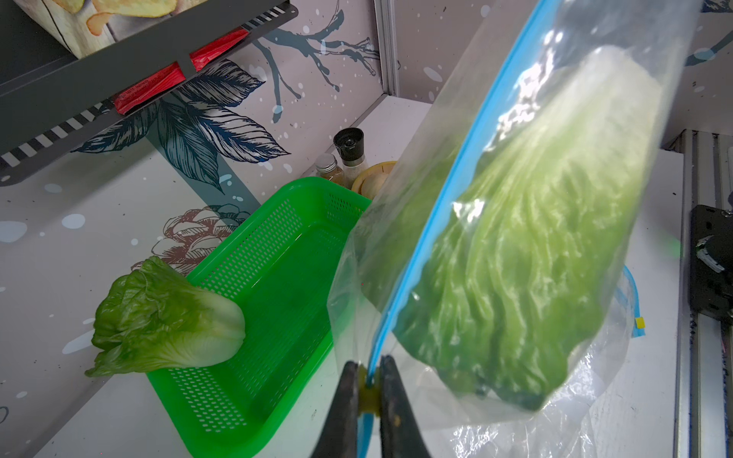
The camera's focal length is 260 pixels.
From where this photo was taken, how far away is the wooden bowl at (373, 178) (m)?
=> 0.524 m.
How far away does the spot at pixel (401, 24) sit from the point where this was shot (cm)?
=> 73.9 cm.
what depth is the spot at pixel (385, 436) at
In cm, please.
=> 6.7 cm.
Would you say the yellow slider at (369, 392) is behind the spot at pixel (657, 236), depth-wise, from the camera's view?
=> No.
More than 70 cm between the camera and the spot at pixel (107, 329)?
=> No.
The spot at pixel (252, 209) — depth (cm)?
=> 62.4 cm.
